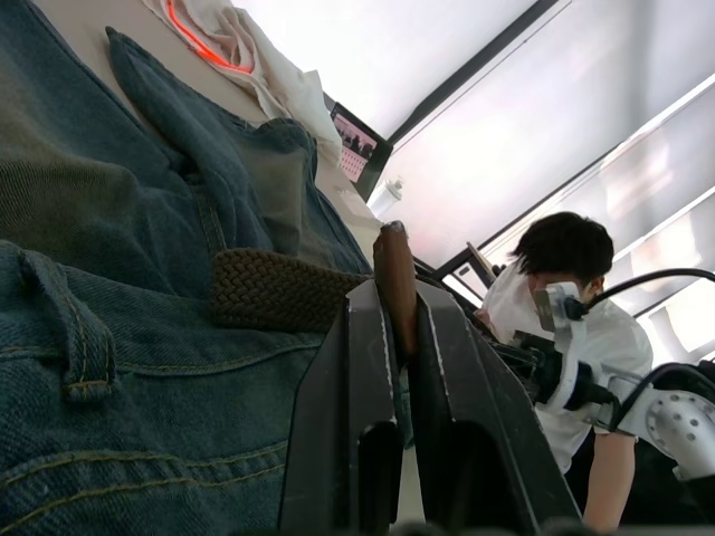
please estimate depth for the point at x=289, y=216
That's 36 centimeters.
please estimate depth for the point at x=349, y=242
That's 50 centimeters.
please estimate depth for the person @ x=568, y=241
That's 92 centimeters.
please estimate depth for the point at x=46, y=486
That's 10 centimeters.
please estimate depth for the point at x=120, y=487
That's 11 centimeters.
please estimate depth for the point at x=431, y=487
That's 7 centimeters.
